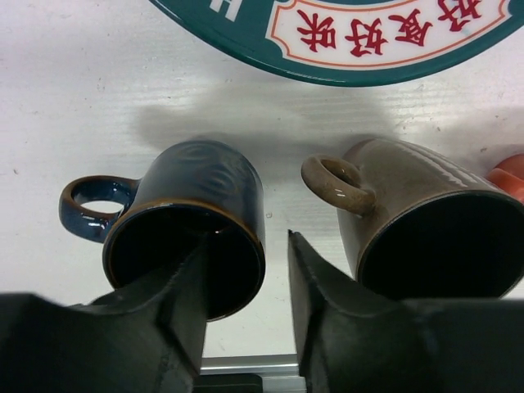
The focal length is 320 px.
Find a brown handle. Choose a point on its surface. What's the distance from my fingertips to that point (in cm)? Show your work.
Where the fingertips would meet: at (249, 251), depth ≈ 14.8 cm
Brown handle: at (332, 178), depth ≈ 11.6 cm
Ahead = object depth - fingertip depth = 11.6 - 14.8 = -3.2 cm
Right of the fingertips ≈ 3.2 cm
Down from the fingertips ≈ -3.2 cm
Straight-line distance = sqrt(ahead^2 + right^2 + down^2) = sqrt((-3.2)^2 + 3.2^2 + (-3.2)^2) = 5.5 cm
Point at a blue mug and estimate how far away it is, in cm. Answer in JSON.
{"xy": [201, 188], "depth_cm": 12.1}
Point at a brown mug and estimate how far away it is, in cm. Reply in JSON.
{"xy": [430, 231], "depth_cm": 16.0}
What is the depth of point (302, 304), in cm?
8.9
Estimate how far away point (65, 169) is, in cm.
18.9
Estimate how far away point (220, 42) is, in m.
0.097
